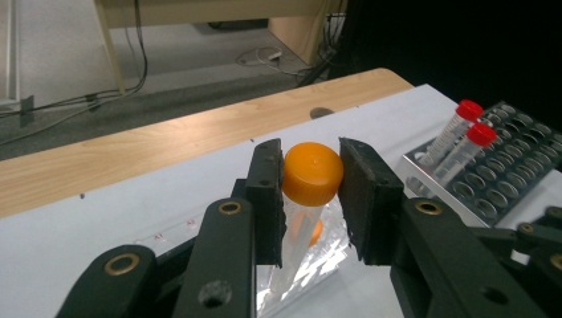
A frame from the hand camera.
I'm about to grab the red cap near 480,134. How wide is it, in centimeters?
2.0 centimeters
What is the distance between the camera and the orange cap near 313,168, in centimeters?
10.1 centimeters
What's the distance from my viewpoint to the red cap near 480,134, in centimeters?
24.3 centimeters
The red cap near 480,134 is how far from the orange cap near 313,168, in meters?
0.214 meters
